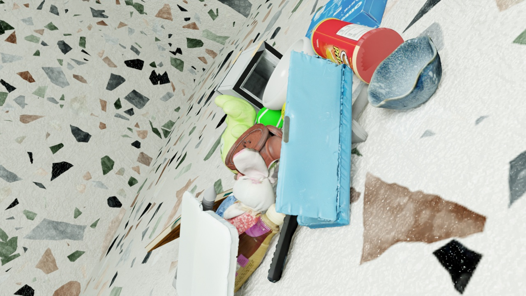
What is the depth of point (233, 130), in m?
0.871
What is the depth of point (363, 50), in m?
0.625
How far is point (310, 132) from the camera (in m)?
0.680
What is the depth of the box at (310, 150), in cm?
53.1
